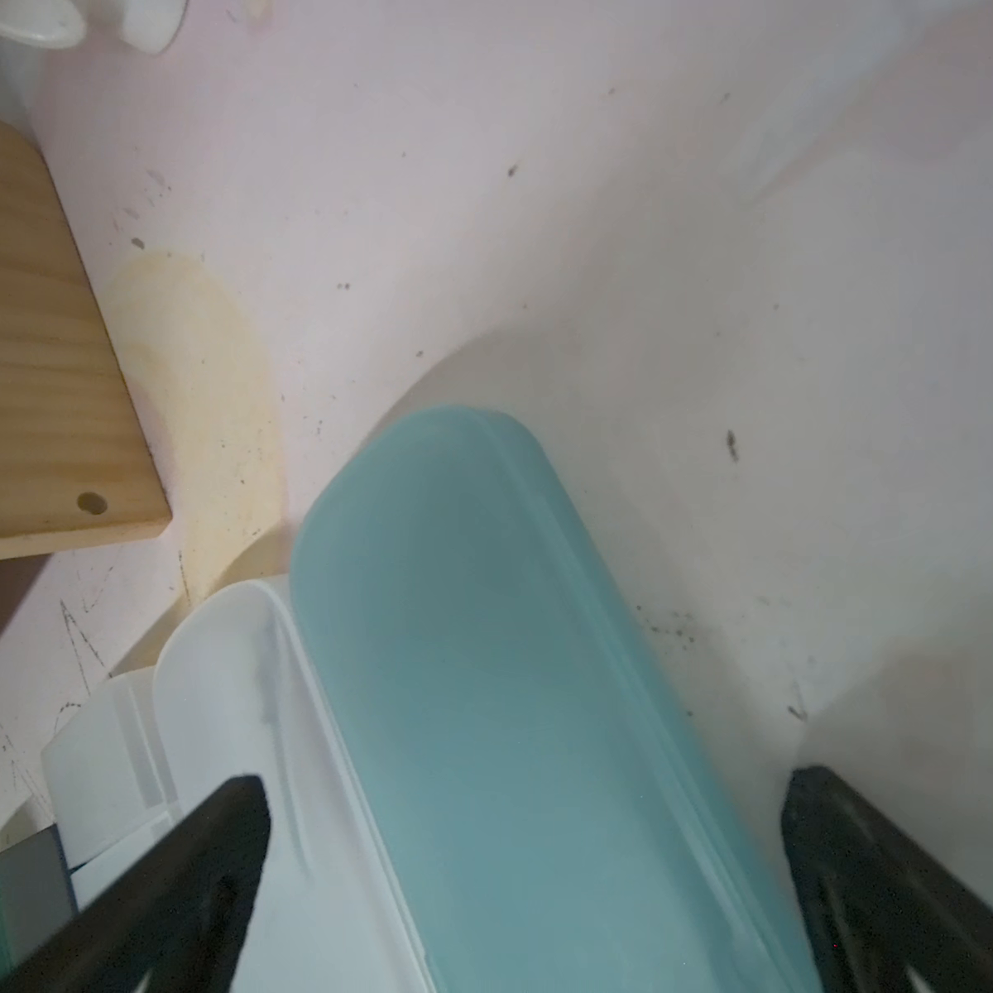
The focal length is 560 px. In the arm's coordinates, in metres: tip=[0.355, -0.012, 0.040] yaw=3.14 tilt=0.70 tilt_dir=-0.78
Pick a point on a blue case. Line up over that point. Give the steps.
Blue case: pixel (506, 654)
Spot straight below the gripper: (559, 770)
Gap right in the image ≈ -0.011 m
Gap up in the image ≈ 0.019 m
Image right, in the arm's axes = (cos(yaw), sin(yaw)) = (cos(3.14), sin(3.14)) = (-1.000, 0.002)
Image up, in the arm's axes = (-sin(yaw), cos(yaw)) = (-0.002, -1.000)
Move = gap right · image right + gap up · image up = -0.011 · (-1.000, 0.002) + 0.019 · (-0.002, -1.000) = (0.011, -0.019) m
Target = tip + move = (0.355, -0.012) + (0.011, -0.019) = (0.366, -0.031) m
Length of the move = √(0.011² + (-0.019)²) = 0.022 m
Already lined up (within 0.02 m)? 0.022 ≥ 0.02, so no
